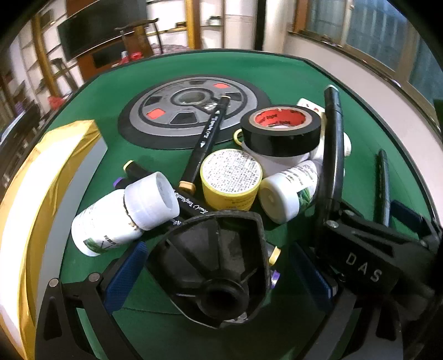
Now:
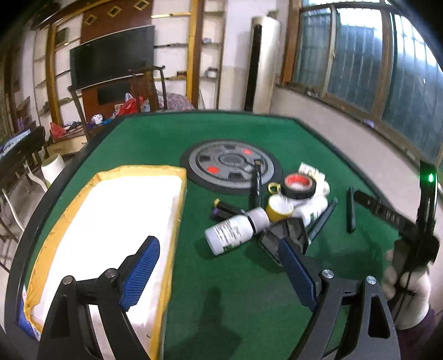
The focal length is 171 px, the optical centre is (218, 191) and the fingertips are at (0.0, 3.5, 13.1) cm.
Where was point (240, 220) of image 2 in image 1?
[111, 200]
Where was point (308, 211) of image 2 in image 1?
[294, 185]
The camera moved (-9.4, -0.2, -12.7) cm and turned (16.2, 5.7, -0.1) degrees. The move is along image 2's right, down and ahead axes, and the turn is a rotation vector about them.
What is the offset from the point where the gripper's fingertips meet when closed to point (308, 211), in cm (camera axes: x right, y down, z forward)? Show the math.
In image 1: (294, 185)
Lens distortion: too large to triangulate
Depth ≈ 22.5 cm
Right of the camera ≈ 13.2 cm
Down from the camera ≈ 3.0 cm
From the fingertips = (right, down, depth) - fingertips = (13.2, 3.0, 22.5) - (0.0, 3.5, 13.1) = (13.2, -0.5, 9.4) cm
Is that point where the fingertips would close? no
